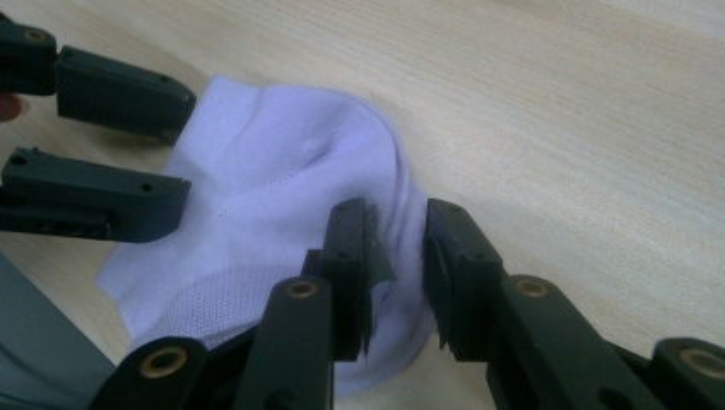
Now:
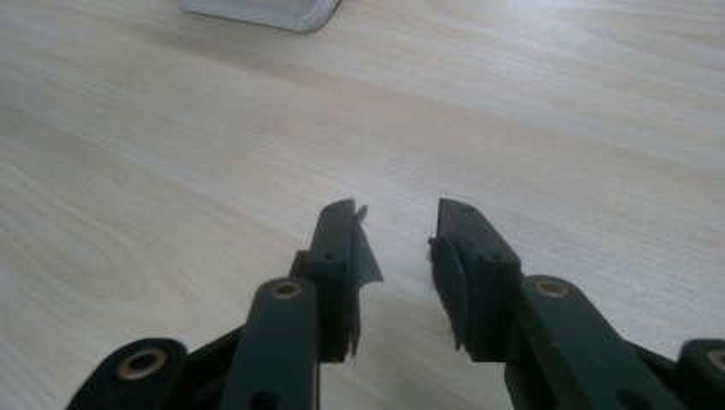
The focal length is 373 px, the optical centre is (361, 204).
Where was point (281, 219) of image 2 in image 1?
[484, 211]
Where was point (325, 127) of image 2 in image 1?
[542, 73]
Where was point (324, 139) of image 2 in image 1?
[540, 92]
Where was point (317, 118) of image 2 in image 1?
[526, 58]
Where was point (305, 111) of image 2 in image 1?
[505, 46]
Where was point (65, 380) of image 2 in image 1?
hidden
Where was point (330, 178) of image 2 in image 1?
[556, 155]
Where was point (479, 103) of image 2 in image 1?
out of view
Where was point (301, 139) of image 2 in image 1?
[504, 90]
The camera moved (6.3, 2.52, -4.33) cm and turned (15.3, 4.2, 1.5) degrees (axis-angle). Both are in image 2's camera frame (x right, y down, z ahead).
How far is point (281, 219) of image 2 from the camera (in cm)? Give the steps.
Match in image 1: (484, 211)
Lens distortion: small
Without the rotation = (484, 211) rotated by (-15.3, -4.2, -1.5) degrees = (460, 309)
Disparity in x = 460 - 281 = 179 px
Pixels from centre = 460 - 361 = 99 px
Depth = (focal length × move right - pixels from centre × move ahead) / disparity = (373 × 6.3 - 99 × (-4.33)) / 179 = (2349.9 - (-428.67)) / 179 = 2778.57 / 179 = 15.5 cm
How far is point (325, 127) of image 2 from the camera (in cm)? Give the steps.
Match in image 1: (542, 73)
Lens distortion: small
Without the rotation = (542, 73) rotated by (-15.3, -4.2, -1.5) degrees = (499, 176)
Disparity in x = 499 - 325 = 174 px
Pixels from centre = 499 - 361 = 138 px
Depth = (focal length × move right - pixels from centre × move ahead) / disparity = (373 × 6.3 - 138 × (-4.33)) / 174 = (2349.9 - (-597.54)) / 174 = 2947.44 / 174 = 16.9 cm
